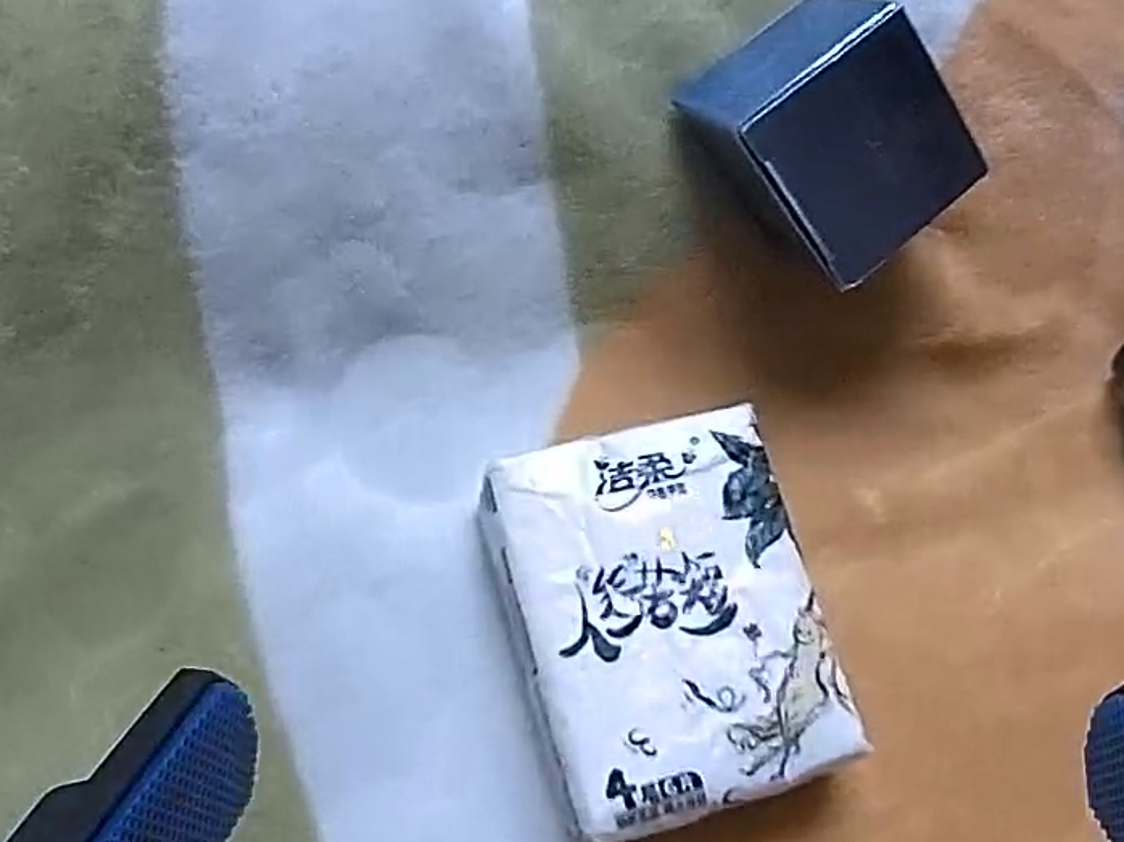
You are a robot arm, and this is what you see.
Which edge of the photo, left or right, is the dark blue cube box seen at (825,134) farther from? Left.
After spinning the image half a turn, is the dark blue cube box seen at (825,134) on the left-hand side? Yes.
